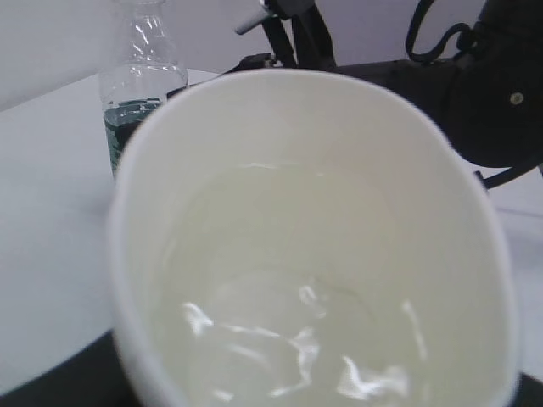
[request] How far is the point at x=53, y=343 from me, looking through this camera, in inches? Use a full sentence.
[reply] Relative to the camera, the point at x=53, y=343 sits at a depth of 9.4 inches.
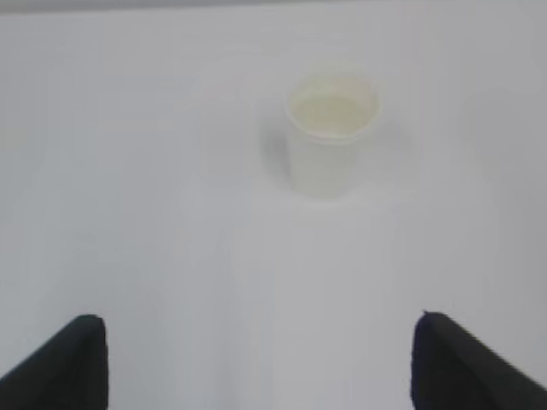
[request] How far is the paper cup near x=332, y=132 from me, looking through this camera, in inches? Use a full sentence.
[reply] Relative to the camera, the paper cup near x=332, y=132 sits at a depth of 18.2 inches.
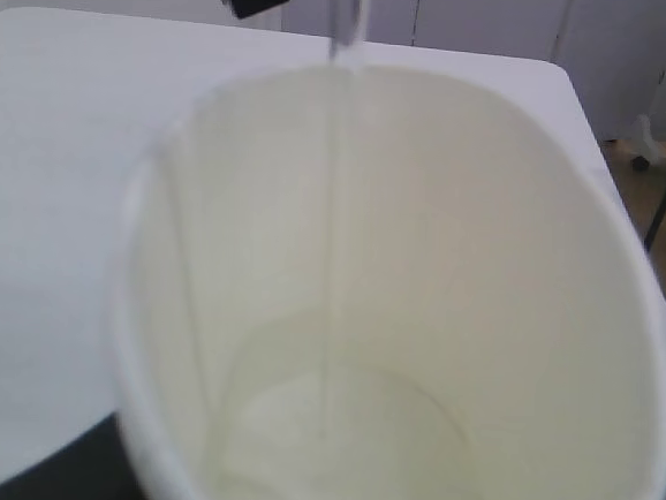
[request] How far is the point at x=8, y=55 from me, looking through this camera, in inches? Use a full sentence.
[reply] Relative to the camera, the point at x=8, y=55 sits at a depth of 20.8 inches.
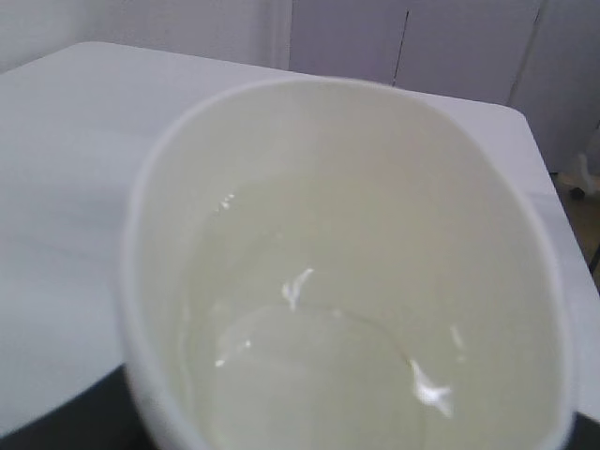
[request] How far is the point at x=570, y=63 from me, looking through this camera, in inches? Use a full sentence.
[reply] Relative to the camera, the point at x=570, y=63 sits at a depth of 61.6 inches.
